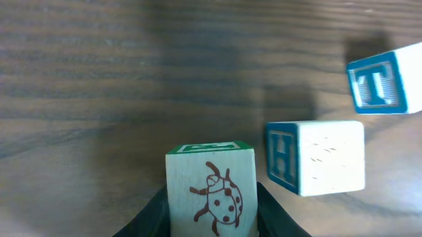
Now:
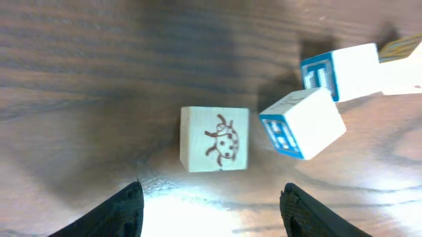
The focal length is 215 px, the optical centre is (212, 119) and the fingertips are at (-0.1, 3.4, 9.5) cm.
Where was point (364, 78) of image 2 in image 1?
out of view
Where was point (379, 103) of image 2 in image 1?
out of view
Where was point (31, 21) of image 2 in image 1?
[35, 43]
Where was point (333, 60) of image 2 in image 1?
[397, 60]
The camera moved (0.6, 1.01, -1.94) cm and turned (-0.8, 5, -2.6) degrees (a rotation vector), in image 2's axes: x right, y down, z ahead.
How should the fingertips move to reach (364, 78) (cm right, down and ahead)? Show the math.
Match in image 1: out of view, so can't triangulate
Depth by eye ≈ 12.7 cm
Right of the camera = (x - centre x) · depth / focal length = (364 - 212) · 12.7 / 215 = 9.0 cm
Down from the camera = (y - centre y) · depth / focal length = (78 - 119) · 12.7 / 215 = -2.4 cm
Offset = (right, down, depth) - fingertips = (9.0, -2.4, 12.7) - (-0.1, 3.4, 9.5) = (9.1, -5.8, 3.2) cm
Would closing now pinch that exact spot? no
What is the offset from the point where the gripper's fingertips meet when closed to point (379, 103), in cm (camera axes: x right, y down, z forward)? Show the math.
Match in image 1: out of view, so can't triangulate
Depth by eye ≈ 17.1 cm
Right of the camera ≈ 13.5 cm
Down from the camera ≈ -1.2 cm
Offset = (right, down, depth) - fingertips = (13.5, -1.2, 17.1) - (-0.1, 3.4, 9.5) = (13.6, -4.6, 7.6) cm
Would closing now pinch that exact spot? no
